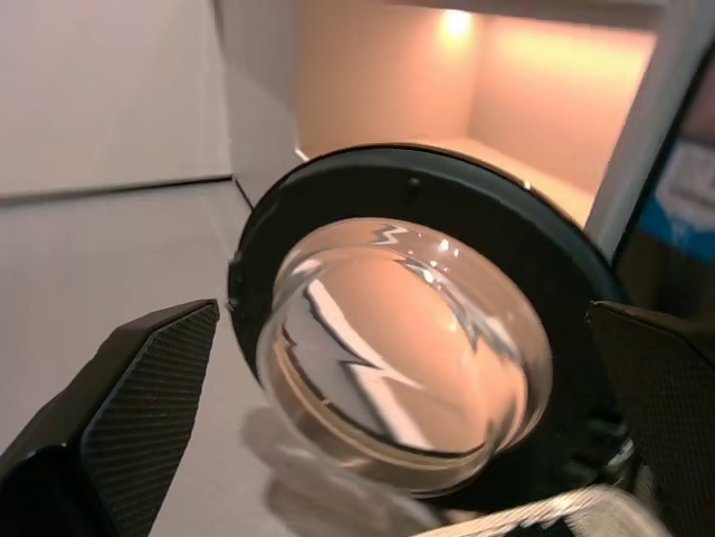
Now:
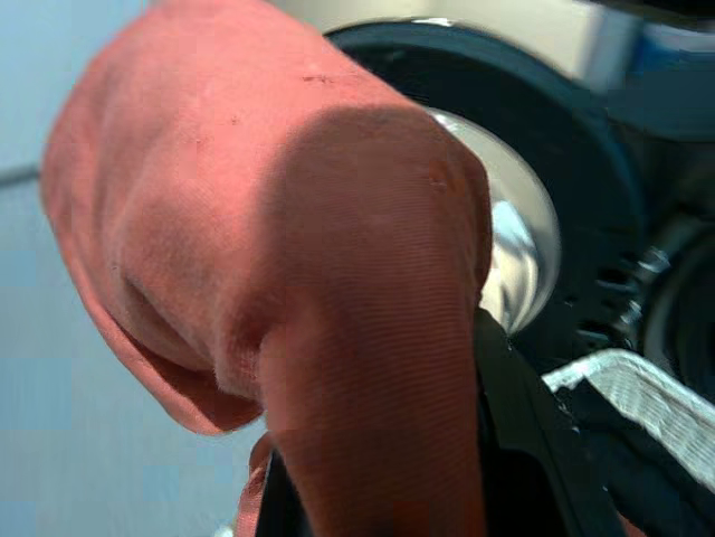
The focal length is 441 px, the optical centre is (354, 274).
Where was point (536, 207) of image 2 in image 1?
[531, 338]
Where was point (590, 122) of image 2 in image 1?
[588, 271]
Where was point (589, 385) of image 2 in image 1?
[568, 525]
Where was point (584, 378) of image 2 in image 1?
[564, 517]
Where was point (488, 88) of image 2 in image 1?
[494, 225]
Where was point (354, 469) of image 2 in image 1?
out of view
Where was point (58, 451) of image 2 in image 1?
hidden
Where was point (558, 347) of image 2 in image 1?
[543, 475]
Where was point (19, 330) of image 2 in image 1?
[34, 347]
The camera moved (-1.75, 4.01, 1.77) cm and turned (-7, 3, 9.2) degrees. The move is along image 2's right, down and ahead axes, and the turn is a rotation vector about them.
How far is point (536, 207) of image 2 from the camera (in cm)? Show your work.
Match in image 1: (531, 338)
Lens distortion: small
With the camera's turn undone = (531, 338) rotated by (7, -3, -9.2) degrees = (507, 257)
Parallax in y = 257 - 207 = 50 px
Pixels from centre = 257 - 274 = -17 px
Depth = (focal length * move down - pixels from centre * move ahead) / parallax = (441 * 4.01 - (-17) * 1.77) / 50 = (1768.41 - (-30.09)) / 50 = 1798.5 / 50 = 36.0 cm
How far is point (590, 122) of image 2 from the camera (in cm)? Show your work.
Match in image 1: (588, 271)
Lens distortion: small
With the camera's turn undone = (588, 271) rotated by (7, -3, -9.2) degrees = (554, 183)
Parallax in y = 183 - 122 = 61 px
Pixels from centre = 183 - 274 = -91 px
Depth = (focal length * move down - pixels from centre * move ahead) / parallax = (441 * 4.01 - (-91) * 1.77) / 61 = (1768.41 - (-161.07)) / 61 = 1929.48 / 61 = 31.6 cm
